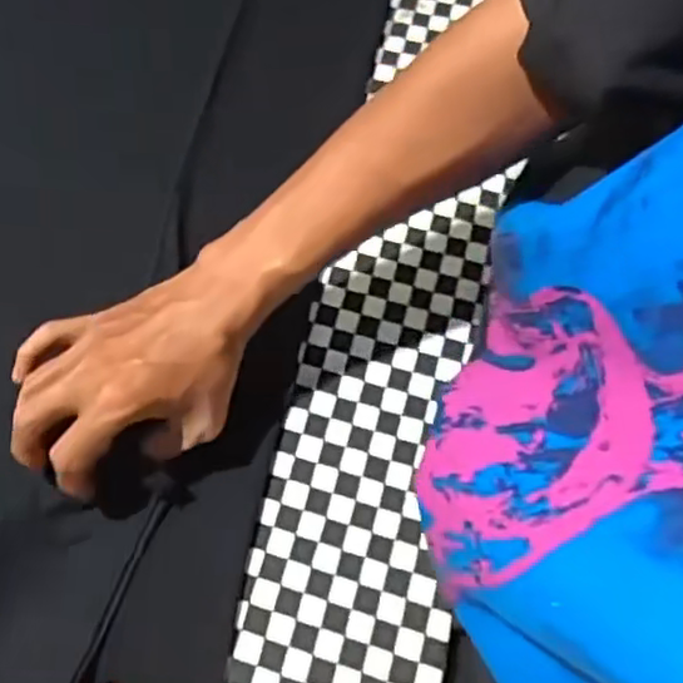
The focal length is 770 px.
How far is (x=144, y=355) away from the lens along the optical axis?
401mm

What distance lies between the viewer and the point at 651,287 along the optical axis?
0.934 ft

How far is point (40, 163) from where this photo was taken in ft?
1.834

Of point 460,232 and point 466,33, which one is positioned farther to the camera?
point 460,232

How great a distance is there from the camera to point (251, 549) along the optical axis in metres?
0.466

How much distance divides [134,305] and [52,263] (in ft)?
0.643

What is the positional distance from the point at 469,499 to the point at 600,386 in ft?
0.228

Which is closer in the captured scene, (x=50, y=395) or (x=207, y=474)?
(x=50, y=395)

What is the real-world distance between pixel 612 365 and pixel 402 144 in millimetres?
134

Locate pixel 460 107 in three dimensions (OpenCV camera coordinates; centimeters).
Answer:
(5.4, -11.0, 36.1)

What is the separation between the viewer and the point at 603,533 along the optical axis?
28.5 cm

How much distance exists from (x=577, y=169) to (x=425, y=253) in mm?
140

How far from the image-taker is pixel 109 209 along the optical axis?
1.912 ft

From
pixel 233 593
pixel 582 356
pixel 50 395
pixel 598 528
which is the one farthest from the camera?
pixel 233 593

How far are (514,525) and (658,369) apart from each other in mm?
76

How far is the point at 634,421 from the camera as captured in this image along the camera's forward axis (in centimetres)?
31.0

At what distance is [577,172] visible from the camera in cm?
40.7

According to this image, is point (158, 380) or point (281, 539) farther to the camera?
point (281, 539)

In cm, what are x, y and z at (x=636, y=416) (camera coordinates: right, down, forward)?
(10.3, 2.4, 31.0)

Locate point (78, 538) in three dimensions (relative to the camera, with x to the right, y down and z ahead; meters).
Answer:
(-0.154, 0.112, 0.449)

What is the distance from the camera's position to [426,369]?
19.98 inches

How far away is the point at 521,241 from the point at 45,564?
0.316m

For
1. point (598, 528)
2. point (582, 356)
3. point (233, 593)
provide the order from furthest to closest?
point (233, 593) → point (582, 356) → point (598, 528)
